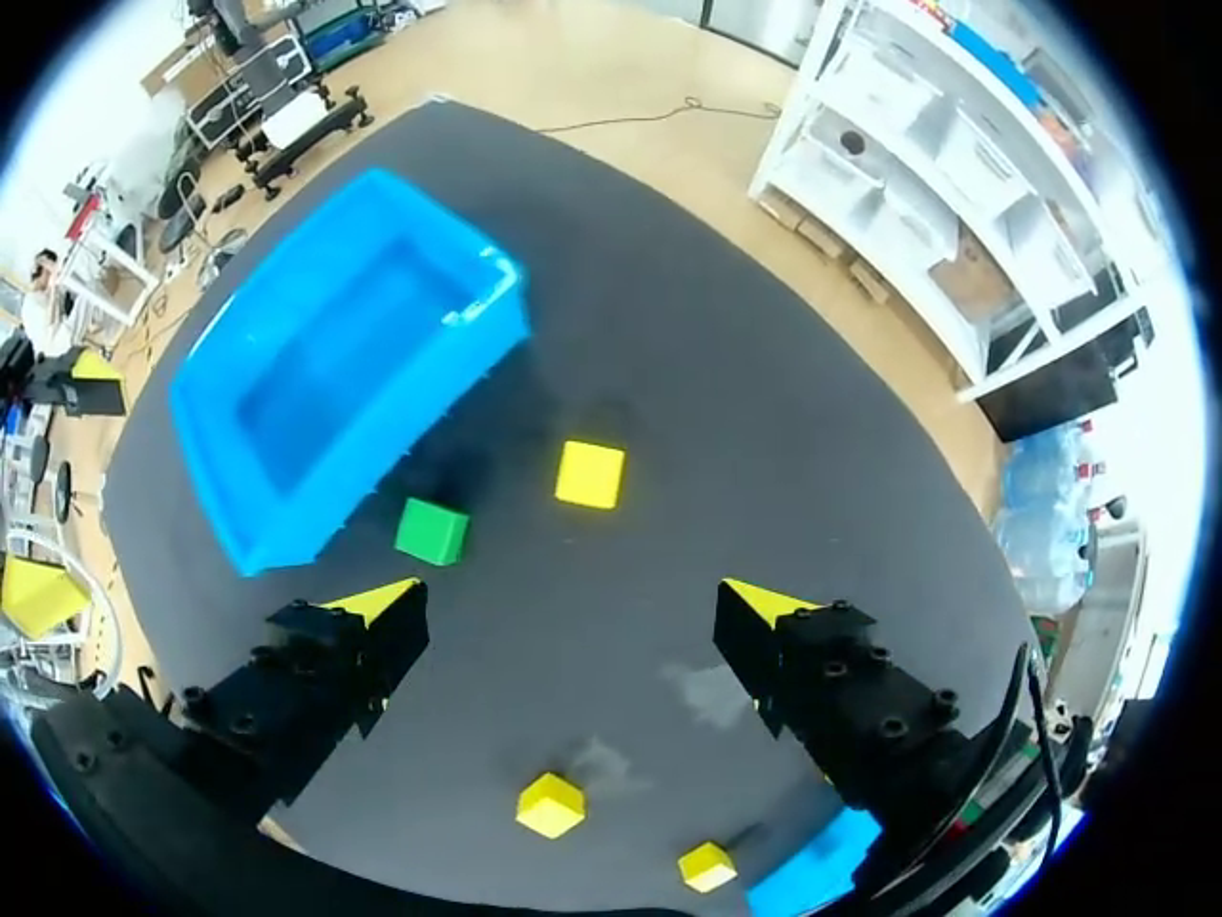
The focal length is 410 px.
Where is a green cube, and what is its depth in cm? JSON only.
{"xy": [434, 533], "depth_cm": 20.2}
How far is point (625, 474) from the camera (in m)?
0.233
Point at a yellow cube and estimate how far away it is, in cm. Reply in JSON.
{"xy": [589, 474], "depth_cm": 20.5}
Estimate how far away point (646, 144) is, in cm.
120.1
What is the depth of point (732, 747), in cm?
19.6
